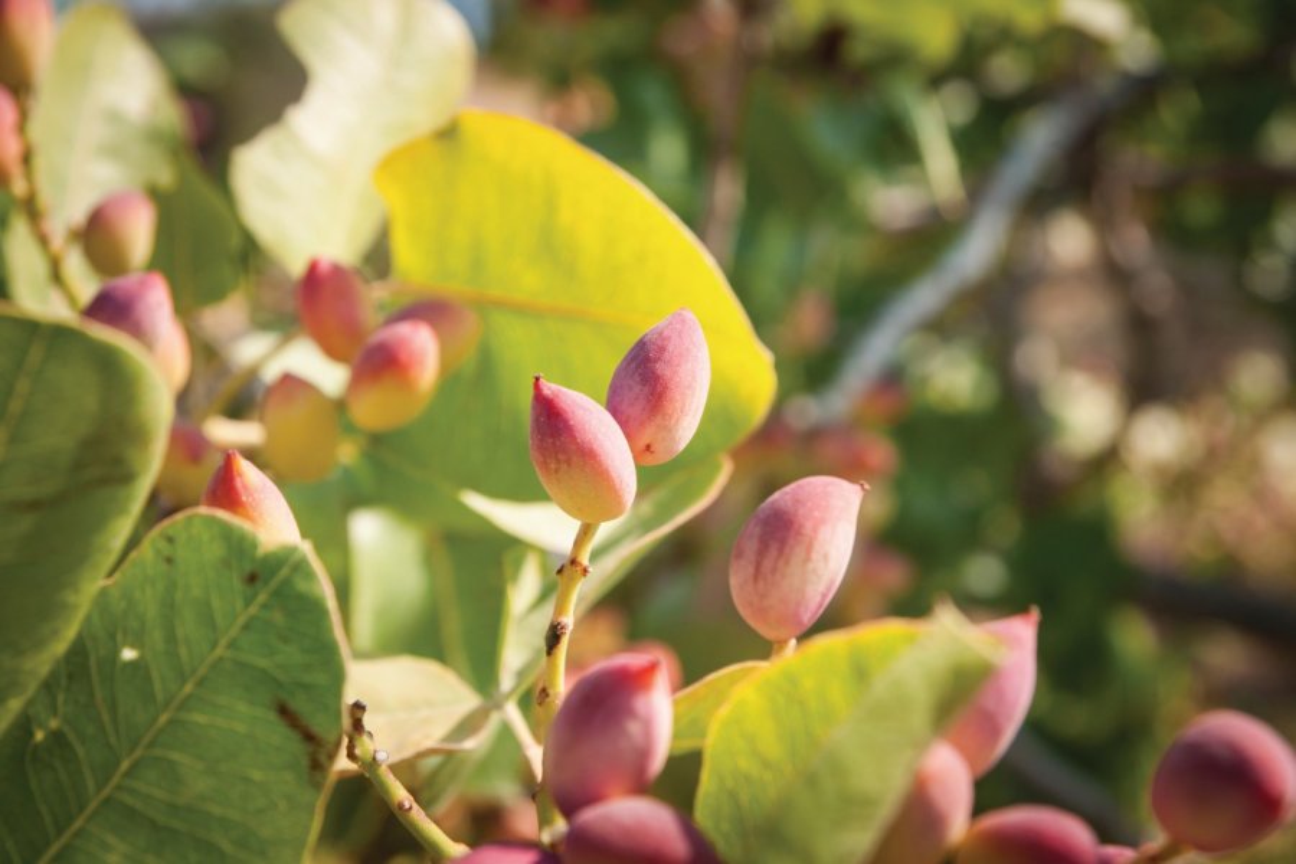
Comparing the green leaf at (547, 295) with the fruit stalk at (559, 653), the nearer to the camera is the fruit stalk.
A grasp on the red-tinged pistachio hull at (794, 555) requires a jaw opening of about 1.3 centimeters.
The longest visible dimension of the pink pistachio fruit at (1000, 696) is 2.1 centimeters.
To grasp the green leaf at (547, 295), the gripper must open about 6.0 centimeters.
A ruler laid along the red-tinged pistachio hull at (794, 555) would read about 2.1 centimeters.
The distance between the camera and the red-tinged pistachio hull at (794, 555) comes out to 22.1 centimeters.
